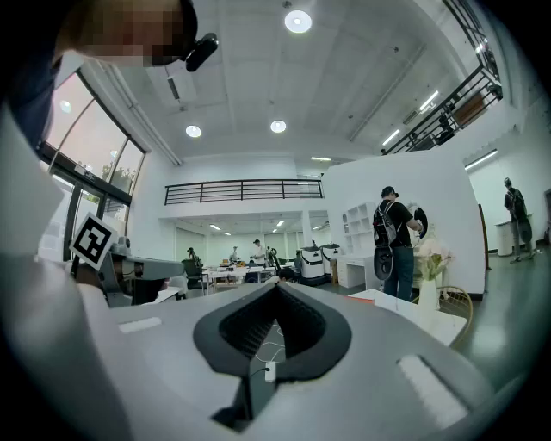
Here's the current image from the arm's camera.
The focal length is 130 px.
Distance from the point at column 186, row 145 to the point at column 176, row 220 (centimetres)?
318.4 cm

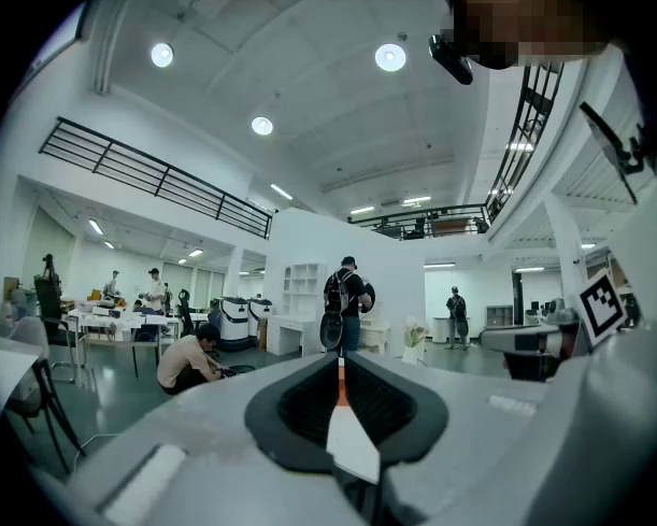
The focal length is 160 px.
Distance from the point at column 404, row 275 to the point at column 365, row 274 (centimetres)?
66.6 cm

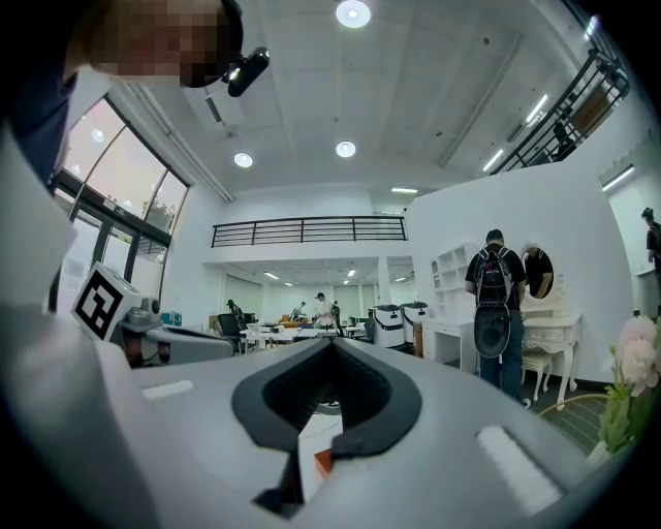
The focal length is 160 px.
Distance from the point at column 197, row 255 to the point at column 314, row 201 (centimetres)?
385.5 cm

